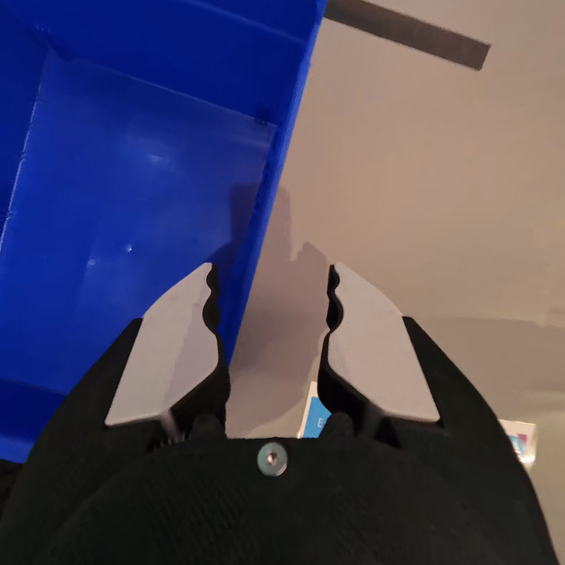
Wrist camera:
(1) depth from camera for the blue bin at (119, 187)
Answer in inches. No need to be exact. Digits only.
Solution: 8
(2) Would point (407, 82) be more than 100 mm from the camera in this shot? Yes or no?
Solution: Yes
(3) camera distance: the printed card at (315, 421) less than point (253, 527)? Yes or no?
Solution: No
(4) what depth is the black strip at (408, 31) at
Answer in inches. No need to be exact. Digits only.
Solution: 9
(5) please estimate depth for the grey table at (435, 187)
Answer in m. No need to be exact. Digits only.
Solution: 0.23
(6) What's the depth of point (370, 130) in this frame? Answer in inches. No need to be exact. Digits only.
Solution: 9
